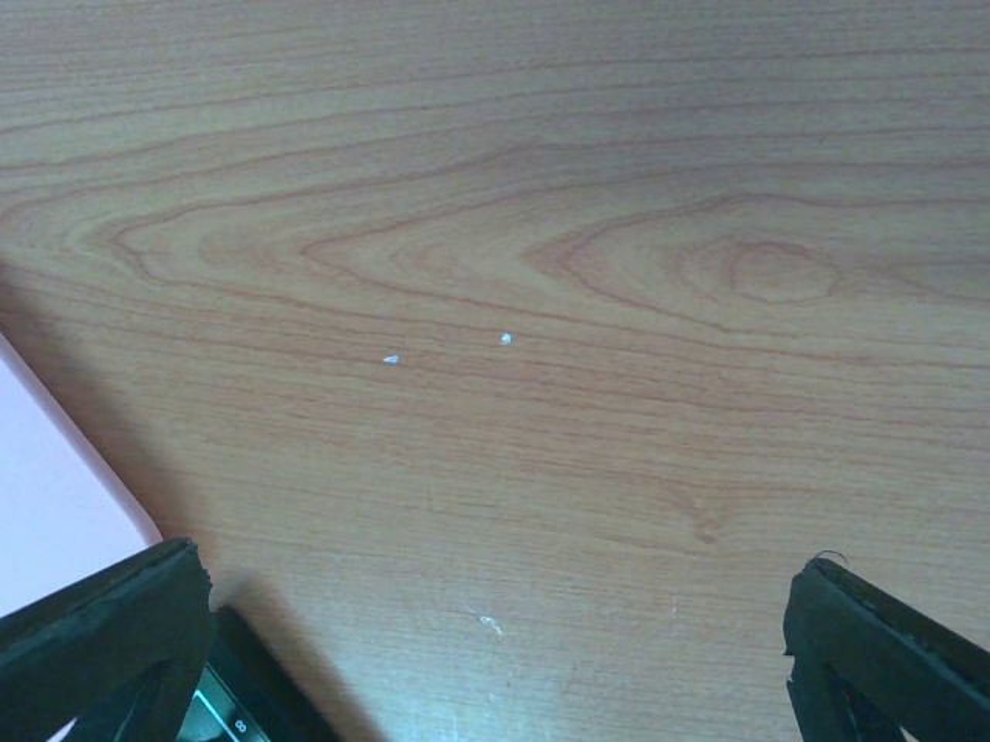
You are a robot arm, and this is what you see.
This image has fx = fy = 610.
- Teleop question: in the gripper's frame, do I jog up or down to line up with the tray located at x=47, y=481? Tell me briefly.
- It's down in the gripper's frame.
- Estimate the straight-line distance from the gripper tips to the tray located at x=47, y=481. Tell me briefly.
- 18.3 centimetres, roughly.
